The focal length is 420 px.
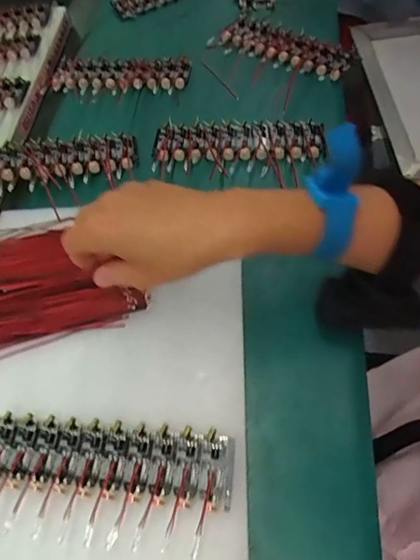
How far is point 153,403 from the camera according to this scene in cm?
28.3

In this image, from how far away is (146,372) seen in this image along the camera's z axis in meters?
0.295

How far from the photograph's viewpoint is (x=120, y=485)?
0.259 m

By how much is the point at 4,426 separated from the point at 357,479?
0.787 feet

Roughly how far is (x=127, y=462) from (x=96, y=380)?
0.197 feet

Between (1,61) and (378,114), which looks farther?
(378,114)

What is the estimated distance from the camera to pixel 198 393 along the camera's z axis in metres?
0.288

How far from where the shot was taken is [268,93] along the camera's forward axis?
16.91 inches

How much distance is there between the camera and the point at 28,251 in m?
0.346

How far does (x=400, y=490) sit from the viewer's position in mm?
340

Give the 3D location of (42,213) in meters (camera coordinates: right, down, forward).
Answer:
(-0.149, -0.059, 0.374)

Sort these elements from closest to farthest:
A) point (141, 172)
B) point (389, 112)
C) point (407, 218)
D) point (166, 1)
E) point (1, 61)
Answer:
point (407, 218) → point (141, 172) → point (1, 61) → point (166, 1) → point (389, 112)

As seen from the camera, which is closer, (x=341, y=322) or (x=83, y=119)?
(x=341, y=322)

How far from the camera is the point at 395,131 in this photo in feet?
2.411

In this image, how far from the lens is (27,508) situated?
0.255 metres

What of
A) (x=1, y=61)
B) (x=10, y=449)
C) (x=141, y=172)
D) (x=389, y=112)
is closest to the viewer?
(x=10, y=449)

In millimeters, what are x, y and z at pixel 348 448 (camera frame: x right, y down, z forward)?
(94, 114, 286)

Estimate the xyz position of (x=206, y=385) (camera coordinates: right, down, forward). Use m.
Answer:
(-0.002, 0.073, 0.291)

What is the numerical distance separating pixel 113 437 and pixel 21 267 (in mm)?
158

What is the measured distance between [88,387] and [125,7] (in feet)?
1.656

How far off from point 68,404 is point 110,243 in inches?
4.95

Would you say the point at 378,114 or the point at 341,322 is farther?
the point at 378,114

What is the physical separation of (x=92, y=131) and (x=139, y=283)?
9.97 inches
